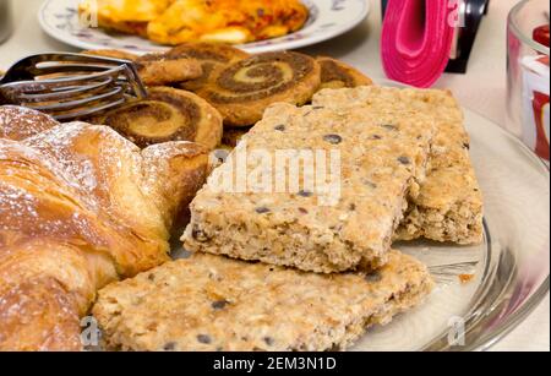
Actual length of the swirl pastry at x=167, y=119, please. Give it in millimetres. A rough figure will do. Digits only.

58

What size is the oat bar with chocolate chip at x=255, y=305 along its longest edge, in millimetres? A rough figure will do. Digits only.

126

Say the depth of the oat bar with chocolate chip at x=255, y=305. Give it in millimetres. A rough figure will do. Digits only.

483

